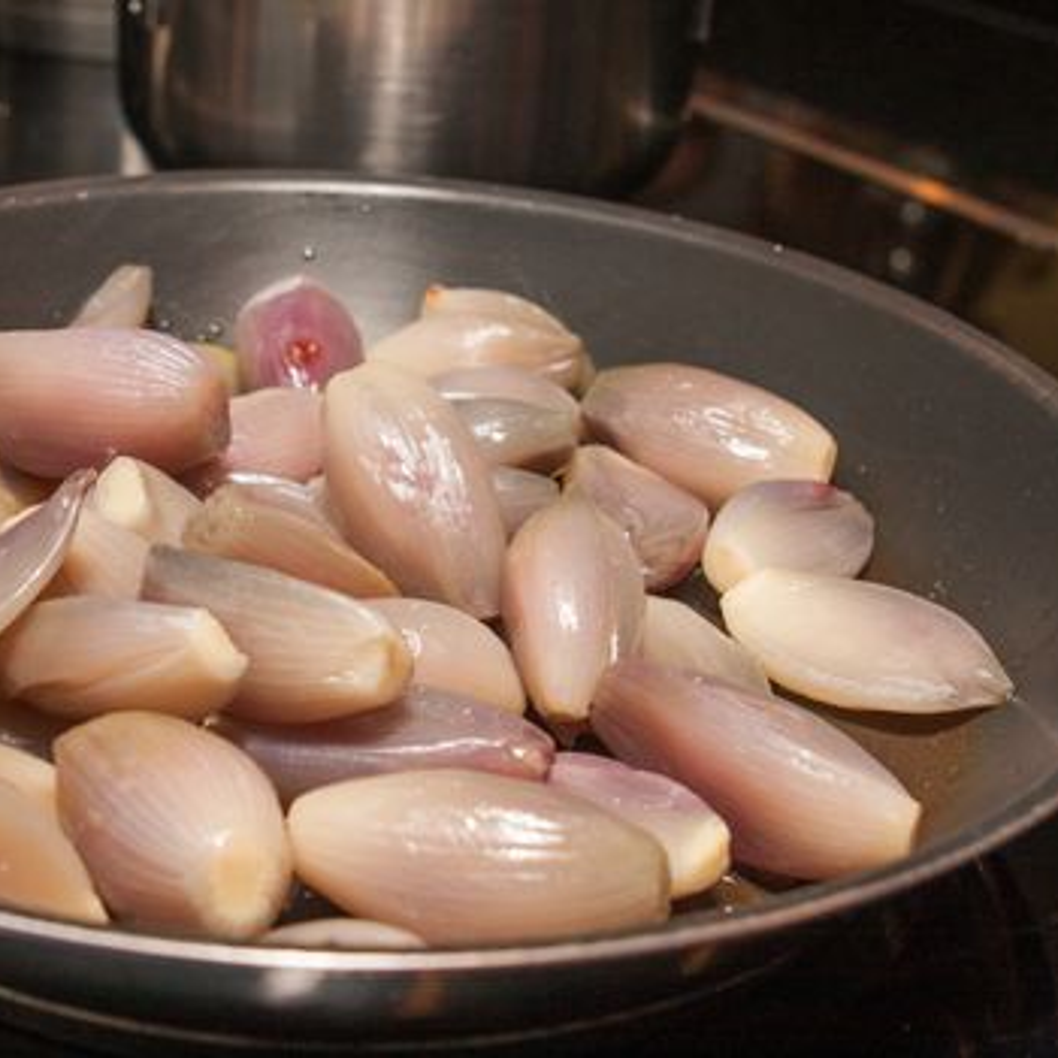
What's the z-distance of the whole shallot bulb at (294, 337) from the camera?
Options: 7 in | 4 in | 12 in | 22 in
22 in
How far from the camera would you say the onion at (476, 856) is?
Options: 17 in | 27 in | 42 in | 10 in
17 in
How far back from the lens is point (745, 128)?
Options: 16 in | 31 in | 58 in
31 in
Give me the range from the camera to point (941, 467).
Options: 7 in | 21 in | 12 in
21 in
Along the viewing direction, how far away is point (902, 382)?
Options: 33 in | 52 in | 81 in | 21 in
21 in
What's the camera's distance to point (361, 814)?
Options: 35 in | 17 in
17 in
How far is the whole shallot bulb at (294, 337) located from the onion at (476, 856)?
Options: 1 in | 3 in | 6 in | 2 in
6 in
